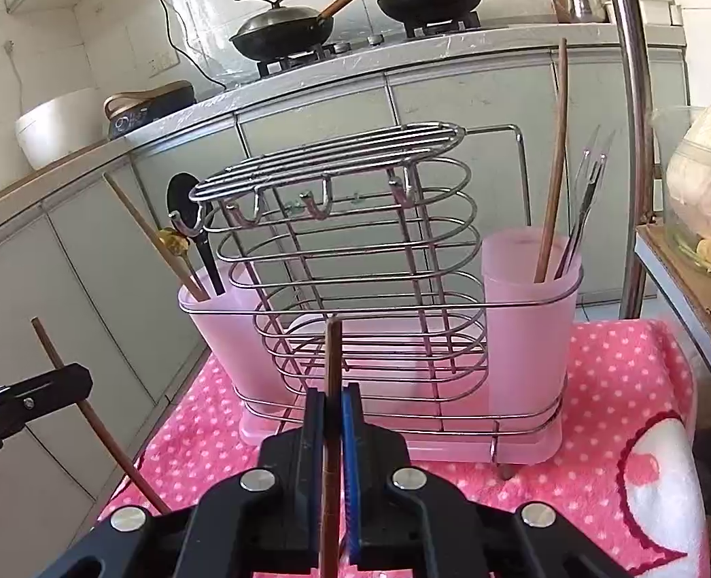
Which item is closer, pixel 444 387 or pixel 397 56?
pixel 444 387

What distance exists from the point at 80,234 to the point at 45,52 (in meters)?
1.094

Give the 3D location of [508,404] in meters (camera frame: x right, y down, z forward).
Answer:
(0.102, 0.076, 0.257)

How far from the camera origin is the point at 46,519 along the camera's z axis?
2.129ft

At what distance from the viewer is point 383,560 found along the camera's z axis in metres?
0.067

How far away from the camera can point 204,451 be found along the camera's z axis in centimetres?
37.3

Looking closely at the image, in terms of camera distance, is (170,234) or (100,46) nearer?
(170,234)

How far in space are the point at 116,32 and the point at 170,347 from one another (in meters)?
1.401

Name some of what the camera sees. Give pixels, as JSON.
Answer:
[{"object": "shiny chromed wire rack", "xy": [363, 277]}]

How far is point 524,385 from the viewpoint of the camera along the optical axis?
24.2 centimetres

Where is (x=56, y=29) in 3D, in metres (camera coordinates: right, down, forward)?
(-1.298, -1.158, 1.221)

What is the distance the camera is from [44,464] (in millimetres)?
690

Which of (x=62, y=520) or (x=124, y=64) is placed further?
(x=124, y=64)

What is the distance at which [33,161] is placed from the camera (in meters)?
1.103

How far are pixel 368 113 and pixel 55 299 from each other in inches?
34.16

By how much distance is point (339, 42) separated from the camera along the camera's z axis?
1322 millimetres

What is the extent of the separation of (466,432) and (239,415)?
0.769 feet

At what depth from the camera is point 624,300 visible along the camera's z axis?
565mm
